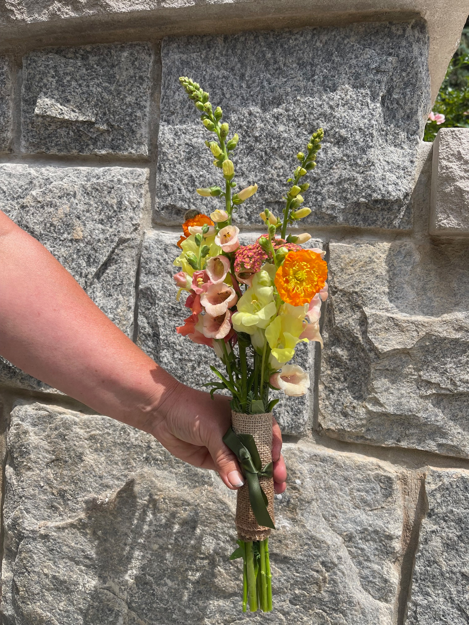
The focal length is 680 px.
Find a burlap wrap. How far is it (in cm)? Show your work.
Position in the image: (266, 483)
Opposite edges: (252, 539), (256, 414)
Span in the image = √((256 − 252)² + (539 − 414)²) = 125 px
Physical span ≈ 12.4 cm
Depth = focal length × physical span / span in the image = 680 × 12.4 / 125 = 67.5 cm
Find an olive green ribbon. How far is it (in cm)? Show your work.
Position in the image: (252, 472)
Opposite edges: (230, 427), (272, 528)
Span in the image = √((272 − 230)² + (528 − 427)²) = 109 px
Physical span ≈ 10.7 cm
Depth = focal length × physical span / span in the image = 680 × 10.7 / 109 = 66.8 cm
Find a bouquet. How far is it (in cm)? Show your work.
Position in the image: (252, 324)
Opposite edges: (192, 80), (264, 609)
Span in the image = √((264 − 192)² + (609 − 80)²) = 534 px
Physical span ≈ 50.9 cm
Depth = focal length × physical span / span in the image = 680 × 50.9 / 534 = 64.8 cm
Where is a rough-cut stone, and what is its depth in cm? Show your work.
Position in the image: (290, 109)
Opposite edges: (159, 126), (426, 111)
Span in the image = √((426 − 159)² + (126 − 111)²) = 267 px
Physical span ≈ 30.3 cm
Depth = focal length × physical span / span in the image = 680 × 30.3 / 267 = 77.2 cm
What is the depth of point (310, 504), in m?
0.785
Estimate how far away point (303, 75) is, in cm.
77.7
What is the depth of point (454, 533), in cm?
75.7
